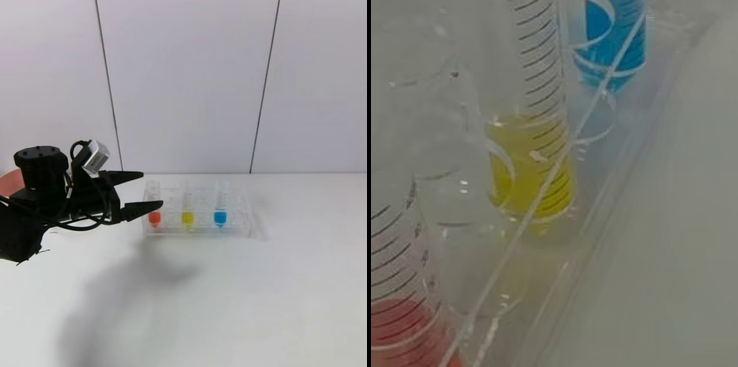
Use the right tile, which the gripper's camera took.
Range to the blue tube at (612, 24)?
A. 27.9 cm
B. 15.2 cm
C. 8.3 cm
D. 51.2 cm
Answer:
A. 27.9 cm
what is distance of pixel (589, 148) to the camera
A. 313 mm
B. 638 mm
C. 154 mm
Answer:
A. 313 mm
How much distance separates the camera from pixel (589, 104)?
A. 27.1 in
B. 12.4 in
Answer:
B. 12.4 in
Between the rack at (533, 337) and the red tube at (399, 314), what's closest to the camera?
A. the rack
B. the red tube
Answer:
B. the red tube
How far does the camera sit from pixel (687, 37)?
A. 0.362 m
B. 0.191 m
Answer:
A. 0.362 m
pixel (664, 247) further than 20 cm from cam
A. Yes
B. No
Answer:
A. Yes
